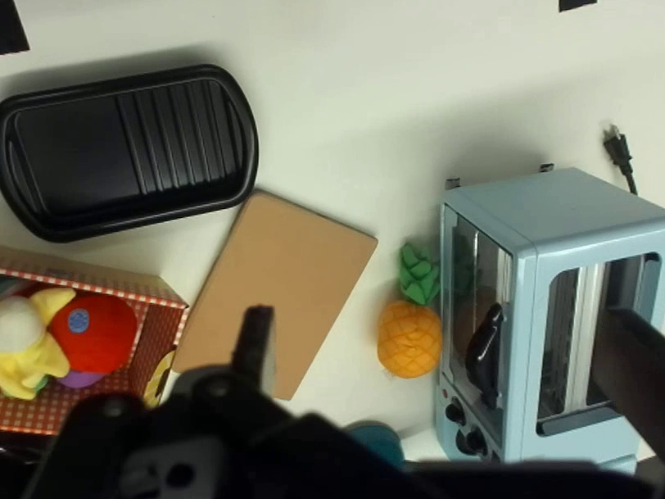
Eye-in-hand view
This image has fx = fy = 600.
Input: Is it the surface at (629, 347) or the surface at (468, 216) that's farther from the camera?
Output: surface at (468, 216)
Input: From the camera, how far is the pineapple plush at (411, 338), in inches? Roughly is fine. Digits only.
Output: 29
Input: Where along the depth axis is the blue toaster at (553, 207), counting from the camera, in inches? Roughly is fine. Digits only.
Output: 26
Input: From this vantage point, how far off is the surface at (275, 88), in inches? Roughly is fine. Digits only.
Output: 26
